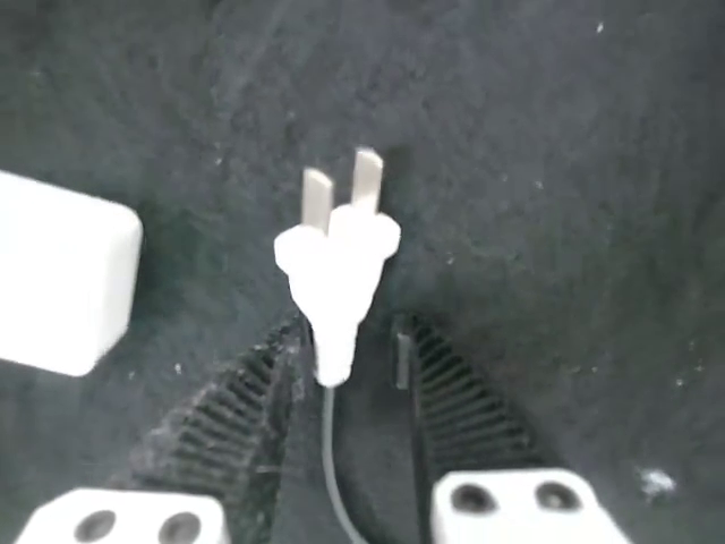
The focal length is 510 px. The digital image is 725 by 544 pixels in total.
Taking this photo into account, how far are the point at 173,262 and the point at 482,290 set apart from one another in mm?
69

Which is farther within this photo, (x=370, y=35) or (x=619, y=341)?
(x=619, y=341)

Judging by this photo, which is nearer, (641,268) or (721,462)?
(641,268)

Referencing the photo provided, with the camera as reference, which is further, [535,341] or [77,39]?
[535,341]

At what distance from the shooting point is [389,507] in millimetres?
142

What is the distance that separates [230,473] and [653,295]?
9.6 cm

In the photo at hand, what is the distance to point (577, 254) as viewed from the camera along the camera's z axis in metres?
0.112

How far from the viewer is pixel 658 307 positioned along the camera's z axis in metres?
0.117

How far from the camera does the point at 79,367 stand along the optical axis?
102mm

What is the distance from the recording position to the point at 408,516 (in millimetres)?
143

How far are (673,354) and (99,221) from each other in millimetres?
129

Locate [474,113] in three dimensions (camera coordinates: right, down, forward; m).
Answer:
(0.023, -0.029, 0.100)

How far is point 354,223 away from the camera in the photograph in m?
0.105

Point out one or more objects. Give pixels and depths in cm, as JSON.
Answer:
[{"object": "white two-prong plug", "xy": [337, 255], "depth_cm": 10.5}, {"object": "white outlet socket", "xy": [62, 289], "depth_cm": 9.5}]

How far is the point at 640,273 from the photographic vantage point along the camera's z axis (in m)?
0.113

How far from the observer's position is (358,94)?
0.099m

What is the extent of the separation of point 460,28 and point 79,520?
10.0 cm

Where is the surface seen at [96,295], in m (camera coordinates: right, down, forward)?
(-0.049, 0.006, 0.097)
